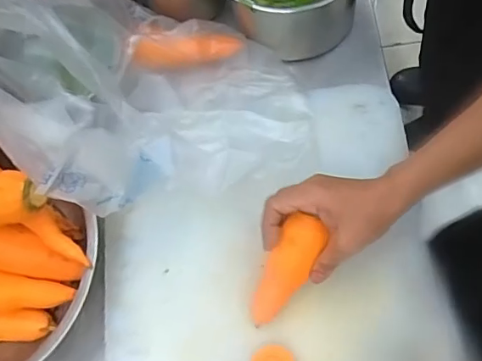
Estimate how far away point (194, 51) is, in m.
0.56
